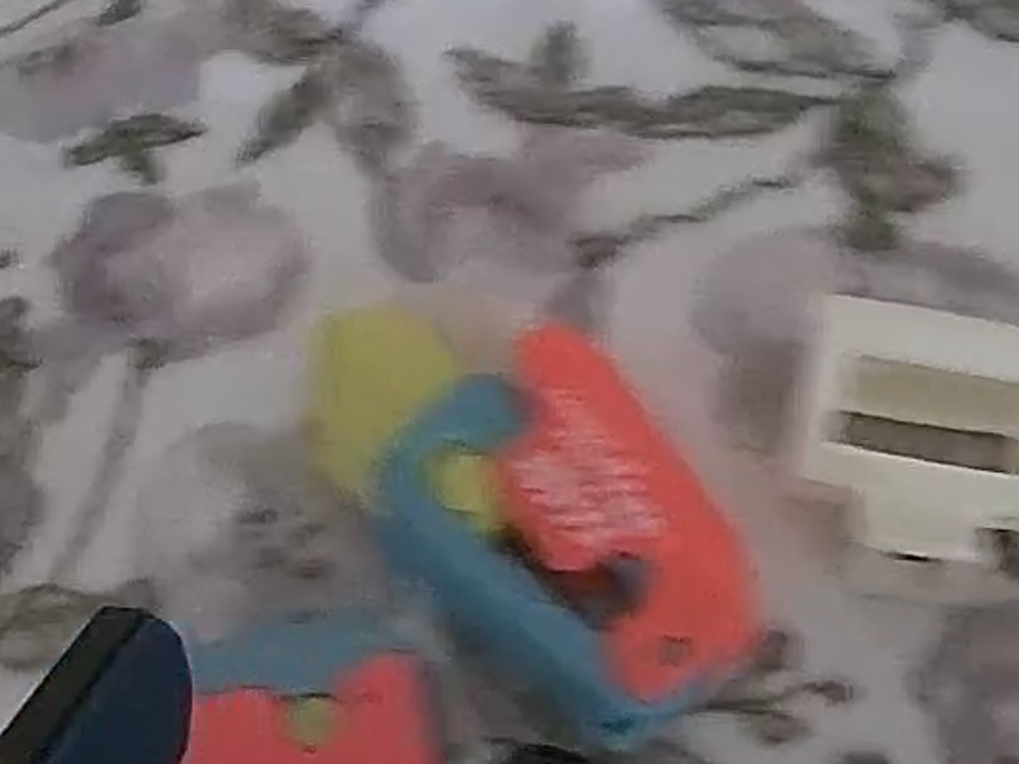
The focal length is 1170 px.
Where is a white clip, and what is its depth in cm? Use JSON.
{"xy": [949, 423], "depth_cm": 20.4}
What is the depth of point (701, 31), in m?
0.27
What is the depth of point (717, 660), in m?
0.19
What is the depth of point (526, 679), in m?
0.21
